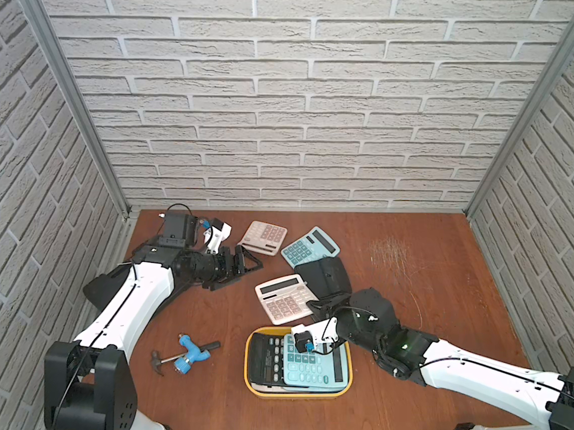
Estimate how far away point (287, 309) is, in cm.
80.3
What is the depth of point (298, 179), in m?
1.18
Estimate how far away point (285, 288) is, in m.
0.88
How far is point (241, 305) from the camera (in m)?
1.00
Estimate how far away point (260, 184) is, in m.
1.19
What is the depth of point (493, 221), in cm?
115.0
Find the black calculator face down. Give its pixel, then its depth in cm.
(330, 276), 101.4 cm
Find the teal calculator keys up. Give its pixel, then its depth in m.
(316, 245), 1.104 m
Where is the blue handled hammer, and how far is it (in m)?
(183, 363), 0.862 m
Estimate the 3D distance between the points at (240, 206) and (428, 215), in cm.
63.9
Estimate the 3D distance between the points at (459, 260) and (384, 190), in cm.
32.2
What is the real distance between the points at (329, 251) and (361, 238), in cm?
13.3
